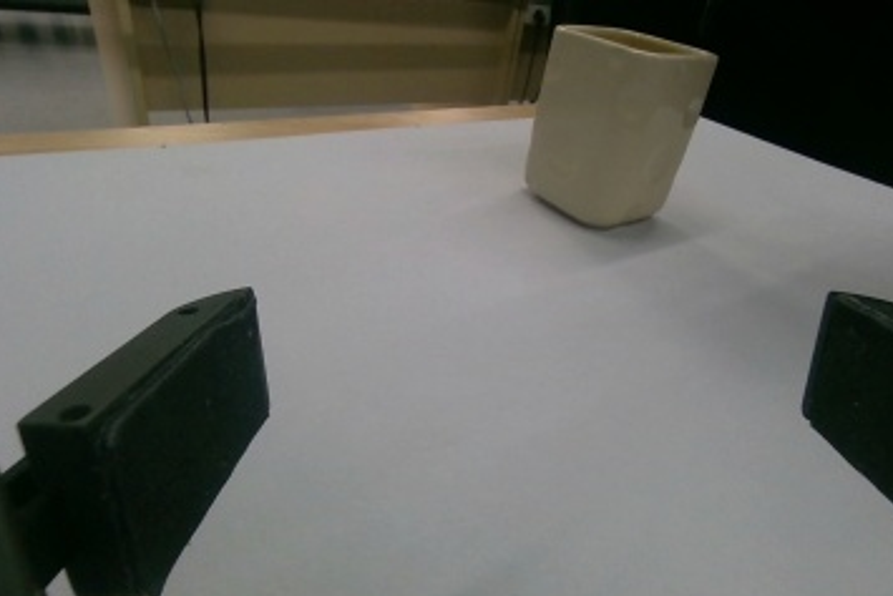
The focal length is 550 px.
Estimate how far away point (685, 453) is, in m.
0.207
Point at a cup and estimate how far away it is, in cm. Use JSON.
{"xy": [617, 121], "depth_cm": 31.2}
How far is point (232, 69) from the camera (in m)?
1.441
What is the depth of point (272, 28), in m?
1.452
